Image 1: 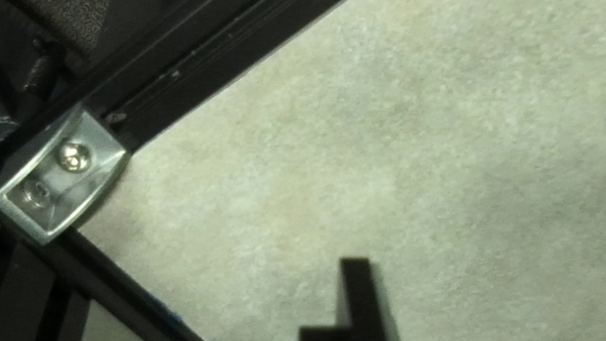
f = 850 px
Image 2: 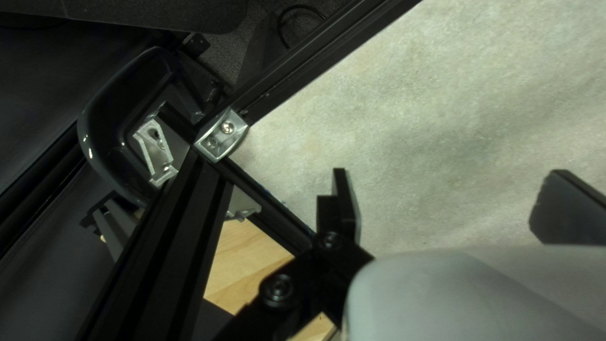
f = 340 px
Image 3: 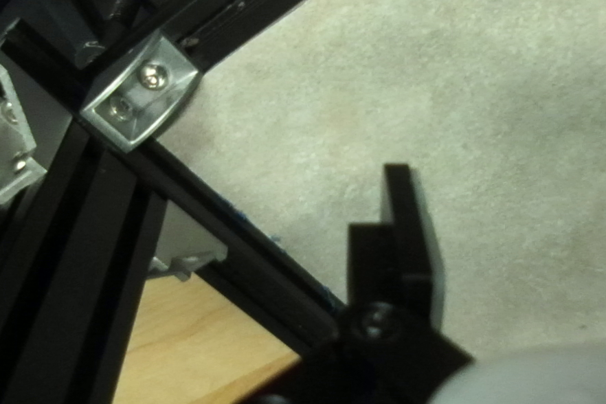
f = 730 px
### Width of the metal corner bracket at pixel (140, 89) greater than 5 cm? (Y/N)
N.

